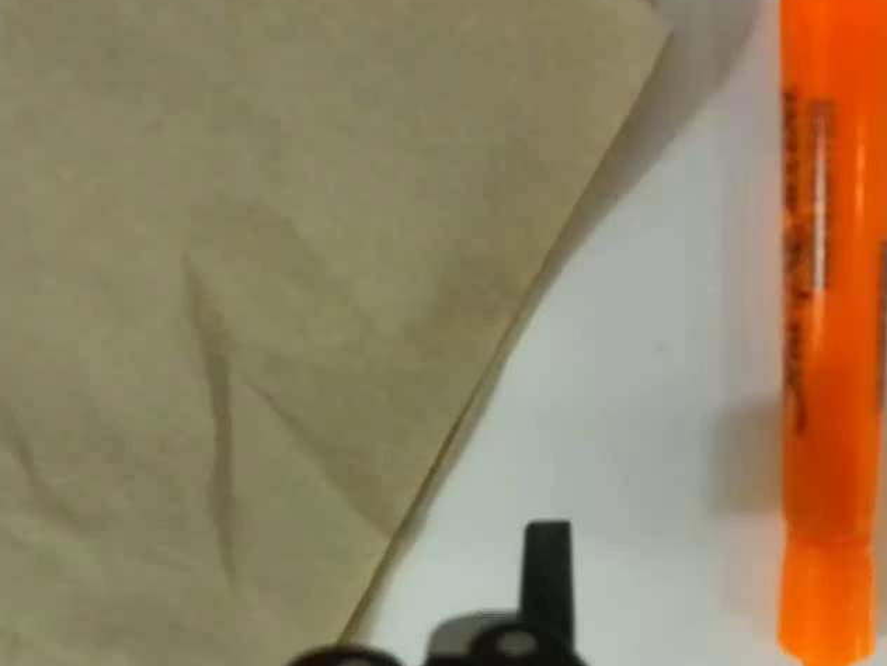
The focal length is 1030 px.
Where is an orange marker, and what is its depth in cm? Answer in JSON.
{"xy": [839, 11], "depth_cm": 14.9}
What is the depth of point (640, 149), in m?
0.172
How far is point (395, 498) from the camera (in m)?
0.193
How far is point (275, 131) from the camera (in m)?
0.173
